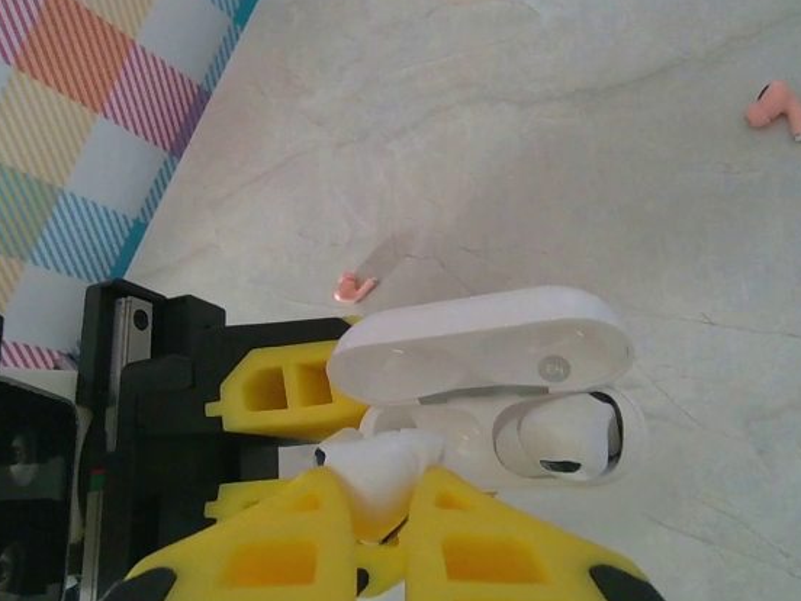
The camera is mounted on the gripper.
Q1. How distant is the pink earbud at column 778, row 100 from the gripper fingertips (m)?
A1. 0.300 metres

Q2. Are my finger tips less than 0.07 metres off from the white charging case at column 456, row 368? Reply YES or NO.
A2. YES

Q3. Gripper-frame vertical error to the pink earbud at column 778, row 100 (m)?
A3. up: 0.034 metres

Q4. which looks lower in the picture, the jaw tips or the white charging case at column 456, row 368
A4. the jaw tips

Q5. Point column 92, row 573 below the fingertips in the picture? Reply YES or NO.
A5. YES

